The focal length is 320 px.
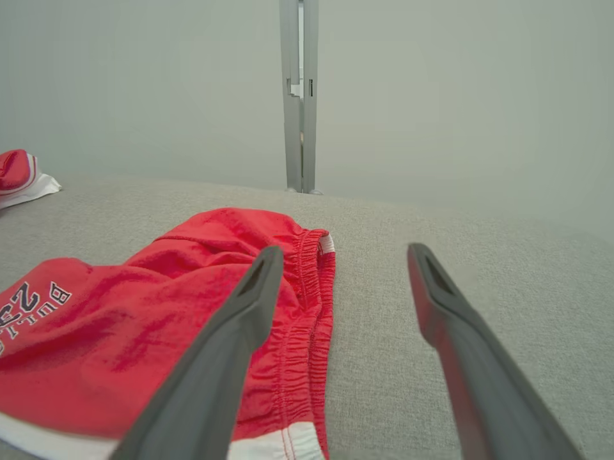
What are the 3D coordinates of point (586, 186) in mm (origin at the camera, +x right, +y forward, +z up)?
(629, 650, 99)

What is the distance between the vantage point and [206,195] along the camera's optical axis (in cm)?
47.7

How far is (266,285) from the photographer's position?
0.093m

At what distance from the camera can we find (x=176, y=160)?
866mm

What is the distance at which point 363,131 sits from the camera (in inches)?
28.30

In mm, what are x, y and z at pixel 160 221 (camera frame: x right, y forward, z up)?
(-178, 400, 10)

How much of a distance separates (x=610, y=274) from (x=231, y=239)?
16.54 inches

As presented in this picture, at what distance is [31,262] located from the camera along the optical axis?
1.088 feet

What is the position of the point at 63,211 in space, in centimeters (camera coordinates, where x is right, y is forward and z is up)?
(-31.4, 42.7, 2.4)

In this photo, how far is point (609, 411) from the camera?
0.194 m

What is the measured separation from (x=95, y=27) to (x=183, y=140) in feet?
1.001

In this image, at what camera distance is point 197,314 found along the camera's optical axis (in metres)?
0.230

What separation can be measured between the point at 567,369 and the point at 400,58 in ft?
2.003

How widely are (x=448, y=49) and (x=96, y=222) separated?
66.6cm

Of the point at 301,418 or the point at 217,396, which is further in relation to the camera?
the point at 301,418

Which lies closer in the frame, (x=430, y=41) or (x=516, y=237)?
(x=516, y=237)

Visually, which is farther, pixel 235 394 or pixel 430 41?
pixel 430 41

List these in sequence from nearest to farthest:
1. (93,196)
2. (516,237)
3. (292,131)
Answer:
(516,237), (93,196), (292,131)

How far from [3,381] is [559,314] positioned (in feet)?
1.433

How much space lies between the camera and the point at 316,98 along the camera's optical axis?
709 millimetres

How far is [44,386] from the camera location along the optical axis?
0.209 m

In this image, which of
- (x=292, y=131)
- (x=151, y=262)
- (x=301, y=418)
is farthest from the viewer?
(x=292, y=131)

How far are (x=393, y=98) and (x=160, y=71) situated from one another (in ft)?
1.772
